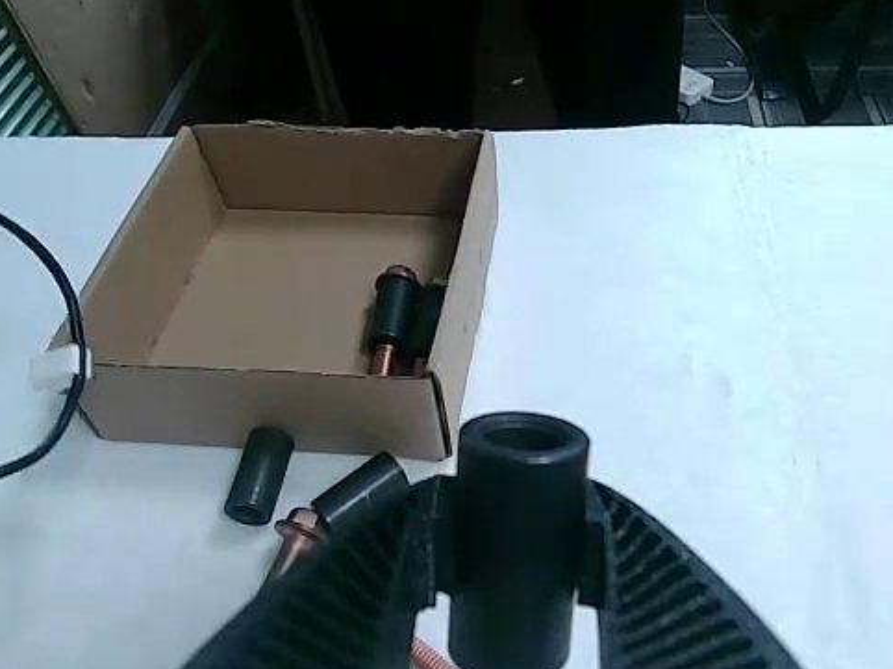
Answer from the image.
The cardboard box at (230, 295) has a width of 157 millimeters.
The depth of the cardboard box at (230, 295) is 395 millimeters.
